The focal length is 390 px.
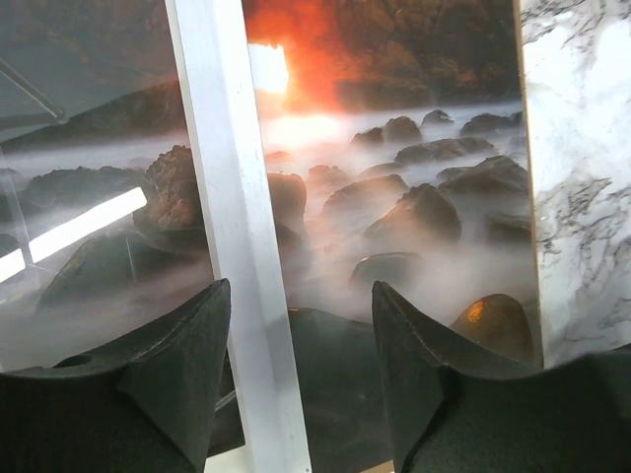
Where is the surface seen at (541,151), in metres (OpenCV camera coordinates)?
(0.137, -0.055, 0.235)

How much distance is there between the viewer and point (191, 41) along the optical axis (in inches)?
6.49

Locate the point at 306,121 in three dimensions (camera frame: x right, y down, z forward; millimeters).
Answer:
(-6, -57, 184)

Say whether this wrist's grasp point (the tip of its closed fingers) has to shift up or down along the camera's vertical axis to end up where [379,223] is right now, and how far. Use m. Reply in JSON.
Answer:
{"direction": "up", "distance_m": 0.028}

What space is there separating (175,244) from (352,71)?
11.8 cm

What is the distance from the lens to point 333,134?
189 millimetres

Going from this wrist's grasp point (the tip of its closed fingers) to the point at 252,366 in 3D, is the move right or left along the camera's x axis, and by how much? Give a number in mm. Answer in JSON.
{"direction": "left", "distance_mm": 25}

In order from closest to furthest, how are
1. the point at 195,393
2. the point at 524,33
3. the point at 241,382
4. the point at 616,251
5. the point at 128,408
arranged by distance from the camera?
the point at 128,408, the point at 195,393, the point at 241,382, the point at 524,33, the point at 616,251

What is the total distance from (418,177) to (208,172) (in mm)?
108

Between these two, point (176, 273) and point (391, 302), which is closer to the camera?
point (391, 302)

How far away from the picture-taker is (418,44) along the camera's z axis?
200 mm

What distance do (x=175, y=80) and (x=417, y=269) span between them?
0.150m

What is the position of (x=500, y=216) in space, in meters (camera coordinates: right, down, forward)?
(0.107, -0.015, 0.227)

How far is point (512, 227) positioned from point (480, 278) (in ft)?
0.122

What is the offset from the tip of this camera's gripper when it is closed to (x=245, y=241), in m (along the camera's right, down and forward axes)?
(-0.027, -0.018, 0.030)

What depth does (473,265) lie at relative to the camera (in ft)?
0.734

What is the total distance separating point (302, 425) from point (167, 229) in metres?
0.119

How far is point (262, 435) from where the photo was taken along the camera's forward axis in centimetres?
19.1

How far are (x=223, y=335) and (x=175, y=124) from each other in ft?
0.308

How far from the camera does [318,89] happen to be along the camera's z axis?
185mm

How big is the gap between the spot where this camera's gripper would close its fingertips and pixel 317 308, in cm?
4.9

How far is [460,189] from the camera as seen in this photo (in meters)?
0.216

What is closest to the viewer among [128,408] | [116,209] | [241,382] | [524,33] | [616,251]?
[128,408]

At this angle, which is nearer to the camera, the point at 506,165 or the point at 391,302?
the point at 391,302

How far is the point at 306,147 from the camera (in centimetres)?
18.5

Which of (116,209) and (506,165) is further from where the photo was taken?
(506,165)

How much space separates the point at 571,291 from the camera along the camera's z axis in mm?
254
